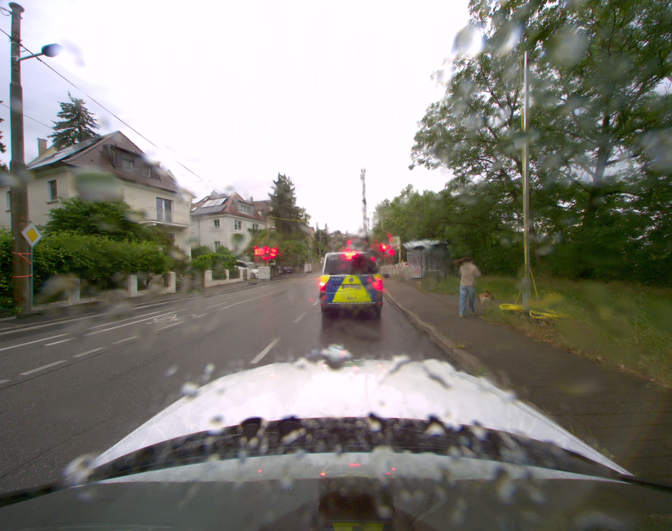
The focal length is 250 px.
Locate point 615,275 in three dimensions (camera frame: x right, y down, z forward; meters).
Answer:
(12.00, 0.48, 10.96)

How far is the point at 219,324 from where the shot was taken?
665 centimetres

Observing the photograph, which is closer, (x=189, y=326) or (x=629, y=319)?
(x=629, y=319)

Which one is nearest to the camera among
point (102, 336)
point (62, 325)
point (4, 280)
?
point (102, 336)

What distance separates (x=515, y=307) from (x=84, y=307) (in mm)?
13557

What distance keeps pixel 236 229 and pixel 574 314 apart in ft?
133

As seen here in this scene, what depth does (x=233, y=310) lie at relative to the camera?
8685mm

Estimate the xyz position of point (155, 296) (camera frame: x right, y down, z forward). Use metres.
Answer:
(-9.35, 1.61, 12.67)

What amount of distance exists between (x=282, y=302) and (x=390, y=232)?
25906 mm

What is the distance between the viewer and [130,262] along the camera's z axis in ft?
38.3

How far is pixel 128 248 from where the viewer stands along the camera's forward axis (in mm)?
11854

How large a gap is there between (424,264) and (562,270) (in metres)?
8.61

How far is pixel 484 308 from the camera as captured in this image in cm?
597

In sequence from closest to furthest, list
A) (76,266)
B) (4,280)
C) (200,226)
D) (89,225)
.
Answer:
(4,280) → (76,266) → (89,225) → (200,226)

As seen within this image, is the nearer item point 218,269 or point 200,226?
point 218,269

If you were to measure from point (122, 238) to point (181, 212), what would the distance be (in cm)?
1042

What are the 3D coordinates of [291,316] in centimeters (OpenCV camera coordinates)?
(-150, 158, 761)

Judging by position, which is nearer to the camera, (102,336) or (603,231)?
(102,336)

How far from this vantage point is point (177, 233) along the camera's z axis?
23.3 metres

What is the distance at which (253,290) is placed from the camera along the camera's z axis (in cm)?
1557

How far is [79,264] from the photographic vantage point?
952 cm

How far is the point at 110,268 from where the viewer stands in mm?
10868

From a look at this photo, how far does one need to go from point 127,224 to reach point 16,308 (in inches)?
326
